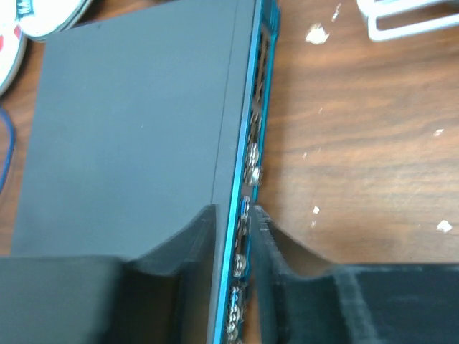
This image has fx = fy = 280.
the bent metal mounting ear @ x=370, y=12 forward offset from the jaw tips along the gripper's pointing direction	5 inches
